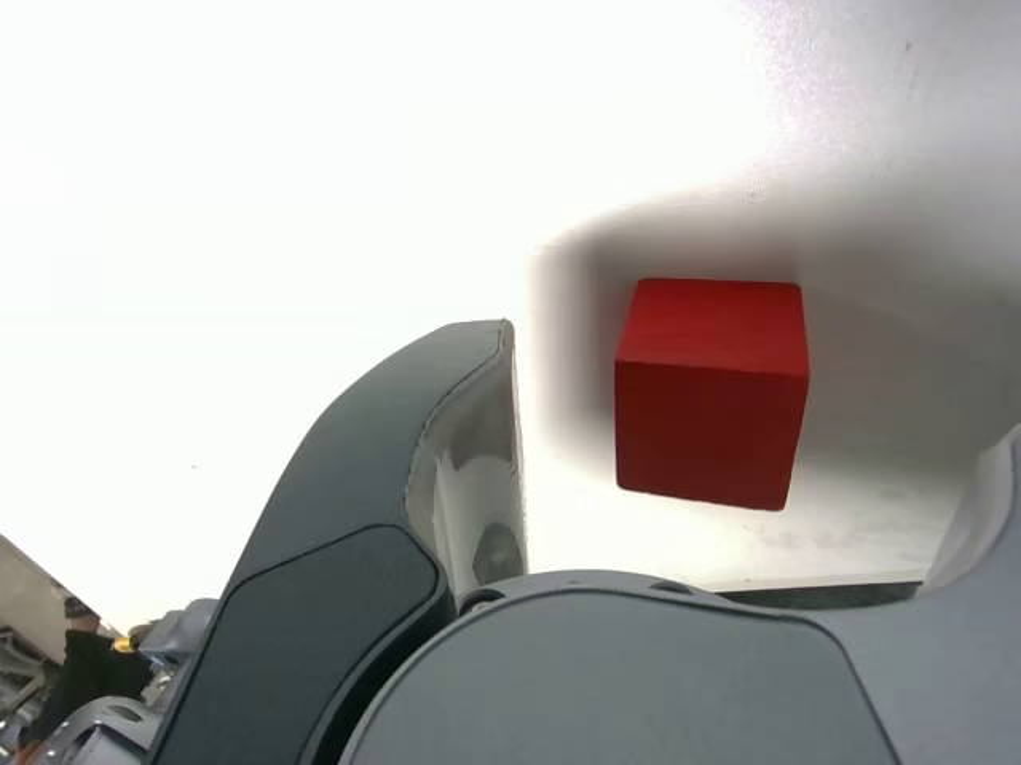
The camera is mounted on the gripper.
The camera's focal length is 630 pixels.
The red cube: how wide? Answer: About 39 mm, judging by the image.
